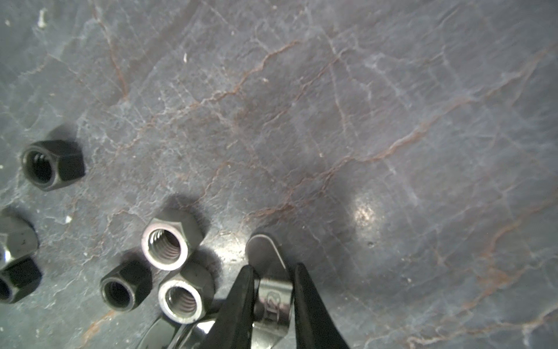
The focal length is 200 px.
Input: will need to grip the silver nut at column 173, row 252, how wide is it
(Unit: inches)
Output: 0.9 inches
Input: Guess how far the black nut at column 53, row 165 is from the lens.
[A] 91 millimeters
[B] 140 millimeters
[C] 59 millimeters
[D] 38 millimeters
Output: A
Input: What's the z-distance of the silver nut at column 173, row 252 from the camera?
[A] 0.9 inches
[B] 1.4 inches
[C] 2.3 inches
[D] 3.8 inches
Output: D
